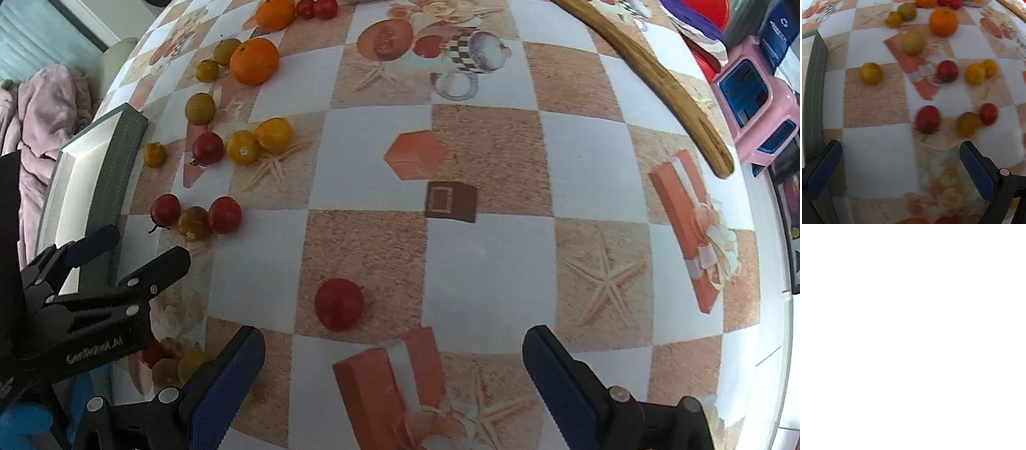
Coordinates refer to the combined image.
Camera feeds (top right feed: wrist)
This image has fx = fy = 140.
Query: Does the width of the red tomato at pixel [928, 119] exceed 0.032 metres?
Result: No.
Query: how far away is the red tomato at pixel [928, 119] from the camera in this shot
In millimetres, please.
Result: 110 millimetres.
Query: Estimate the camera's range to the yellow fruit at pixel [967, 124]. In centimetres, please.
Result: 10.8 centimetres.
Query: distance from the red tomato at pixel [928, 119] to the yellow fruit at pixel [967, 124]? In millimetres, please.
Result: 35 millimetres.
